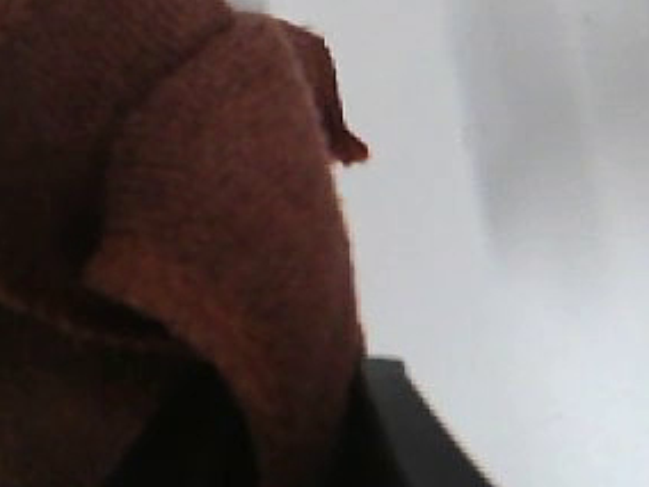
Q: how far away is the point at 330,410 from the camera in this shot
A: 0.101 m
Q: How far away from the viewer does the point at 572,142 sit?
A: 0.303 m
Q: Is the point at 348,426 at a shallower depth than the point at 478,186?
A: yes
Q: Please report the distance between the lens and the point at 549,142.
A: 0.297 m
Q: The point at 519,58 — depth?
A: 0.291 m
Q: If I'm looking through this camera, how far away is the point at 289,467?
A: 0.095 m
